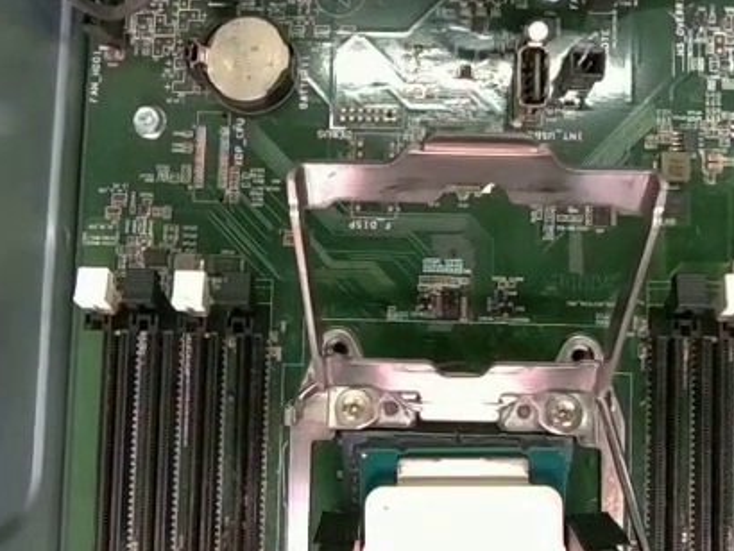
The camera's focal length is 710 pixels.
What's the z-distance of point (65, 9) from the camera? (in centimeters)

16.7 cm

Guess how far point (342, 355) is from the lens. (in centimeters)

16.3 cm

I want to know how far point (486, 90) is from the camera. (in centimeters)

16.5 cm

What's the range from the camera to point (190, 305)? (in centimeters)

15.1 cm

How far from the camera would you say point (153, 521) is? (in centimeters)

16.5 cm

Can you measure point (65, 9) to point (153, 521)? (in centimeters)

11.9 cm

